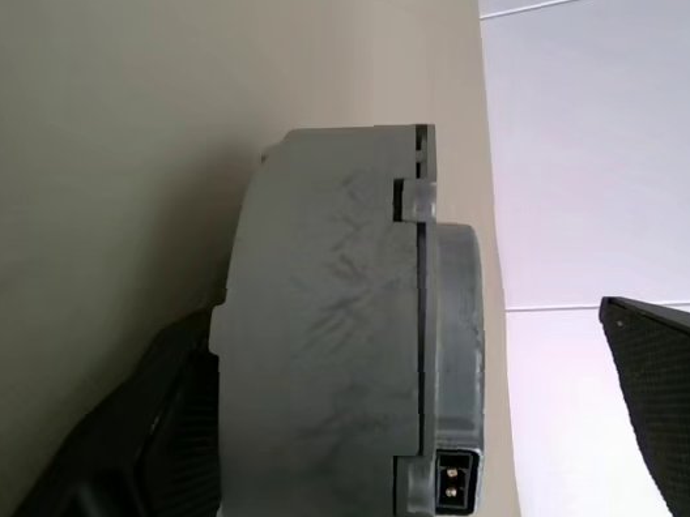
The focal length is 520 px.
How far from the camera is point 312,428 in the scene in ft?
0.217

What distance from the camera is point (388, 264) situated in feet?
0.237

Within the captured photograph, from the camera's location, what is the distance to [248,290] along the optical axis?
0.072m

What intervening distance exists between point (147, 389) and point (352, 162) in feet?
0.155

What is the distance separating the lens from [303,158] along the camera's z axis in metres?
0.090

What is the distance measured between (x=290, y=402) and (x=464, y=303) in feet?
0.095

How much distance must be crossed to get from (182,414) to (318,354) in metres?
0.021

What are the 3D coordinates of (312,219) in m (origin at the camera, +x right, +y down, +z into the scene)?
(-0.005, -0.006, 0.078)

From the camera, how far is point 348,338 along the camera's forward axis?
0.224 ft

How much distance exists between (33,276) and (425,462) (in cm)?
6.0

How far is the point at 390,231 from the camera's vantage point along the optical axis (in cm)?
7.5

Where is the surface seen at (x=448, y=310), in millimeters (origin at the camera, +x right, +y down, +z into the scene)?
(15, 8, 75)

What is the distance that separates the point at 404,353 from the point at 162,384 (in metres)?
0.033

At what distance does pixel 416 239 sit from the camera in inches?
2.91

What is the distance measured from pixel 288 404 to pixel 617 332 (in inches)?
2.59

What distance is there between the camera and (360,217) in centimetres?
7.8

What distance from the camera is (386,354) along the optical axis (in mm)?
67

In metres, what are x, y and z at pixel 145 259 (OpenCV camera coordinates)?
(-0.035, 0.000, 0.092)
